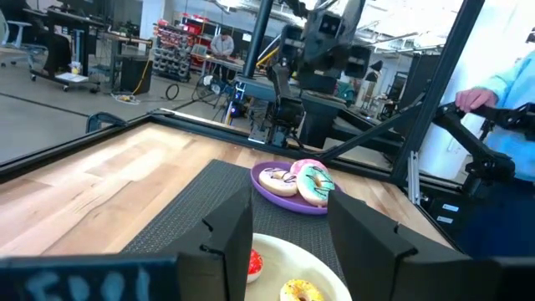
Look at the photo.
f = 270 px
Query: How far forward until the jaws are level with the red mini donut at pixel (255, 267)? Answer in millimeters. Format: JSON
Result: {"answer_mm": 134}
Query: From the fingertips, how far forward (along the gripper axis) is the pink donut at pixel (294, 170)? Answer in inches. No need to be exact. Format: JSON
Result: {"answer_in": 16}
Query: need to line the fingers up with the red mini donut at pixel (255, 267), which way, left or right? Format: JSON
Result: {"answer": "left"}
